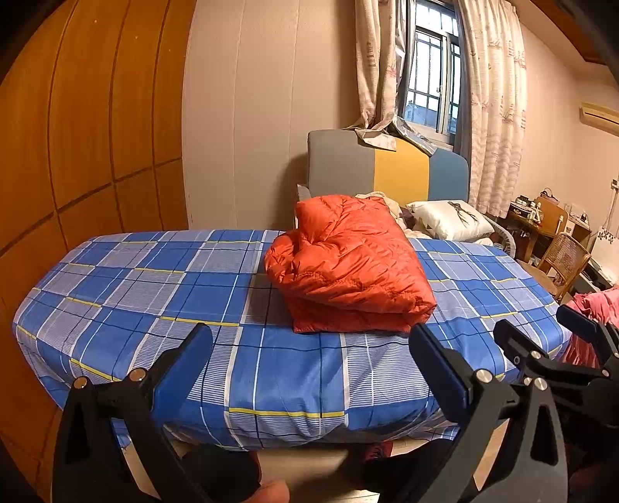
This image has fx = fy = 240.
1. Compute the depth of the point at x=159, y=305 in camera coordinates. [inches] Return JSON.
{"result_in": 16.6}
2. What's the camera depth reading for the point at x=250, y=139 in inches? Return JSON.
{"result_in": 58.3}
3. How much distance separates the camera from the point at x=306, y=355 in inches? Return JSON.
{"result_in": 13.9}
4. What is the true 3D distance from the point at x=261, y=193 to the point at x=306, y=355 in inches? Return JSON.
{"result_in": 59.4}
